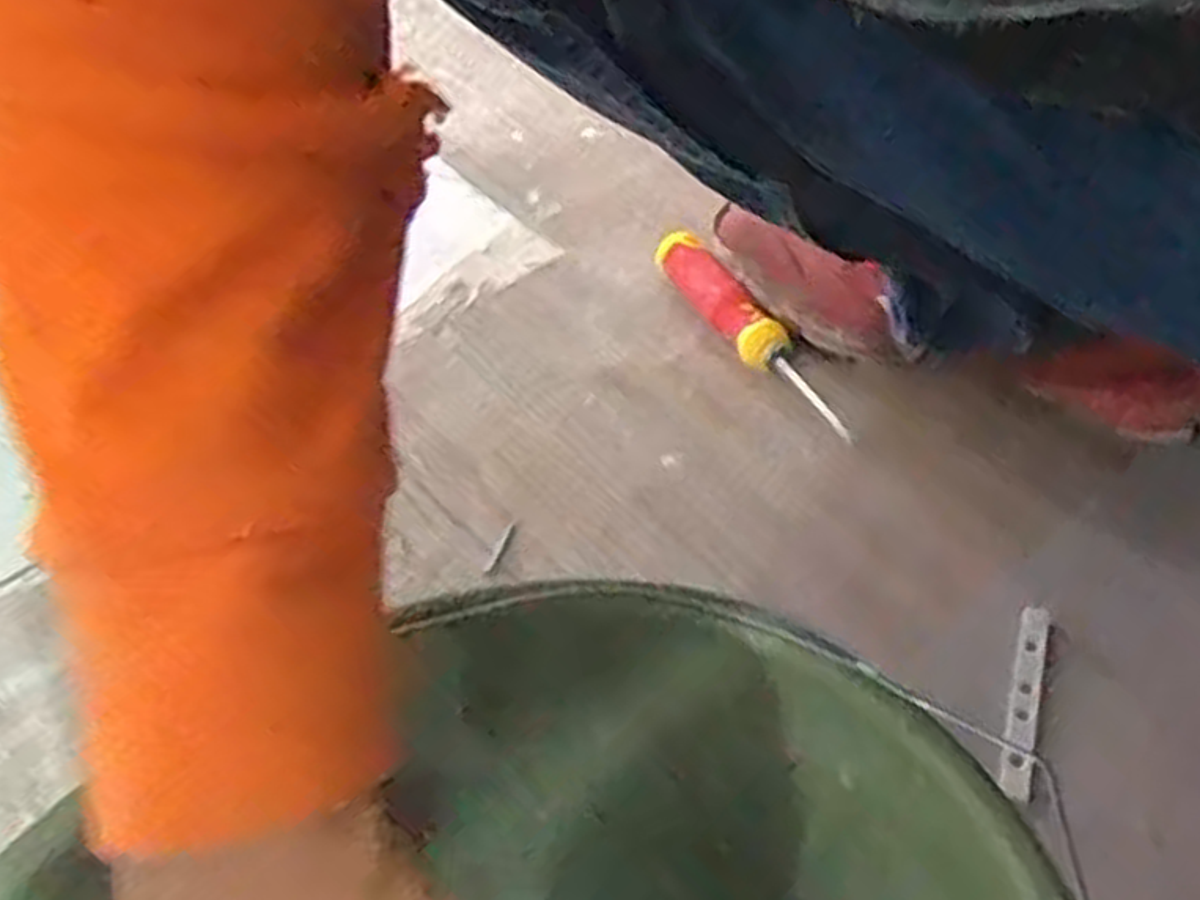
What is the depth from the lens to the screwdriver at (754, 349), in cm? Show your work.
Opposite edges: (661, 238), (854, 438)
Actual size across the view ≈ 14.5 cm
Size in pixels = √((854 − 661)² + (438 − 238)²) = 278 px
Focal length ≈ 1180 px
Depth = focal length × actual size ÷ size in pixels = 1180 × 14.5 ÷ 278 = 61.5 cm
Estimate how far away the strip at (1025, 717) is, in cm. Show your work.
Opposite edges: (1038, 605), (1011, 800)
Actual size across the view ≈ 7.9 cm
Size in pixels = √((1038 − 1011)² + (800 − 605)²) = 197 px
Depth = focal length × actual size ÷ size in pixels = 1180 × 7.9 ÷ 197 = 47.3 cm
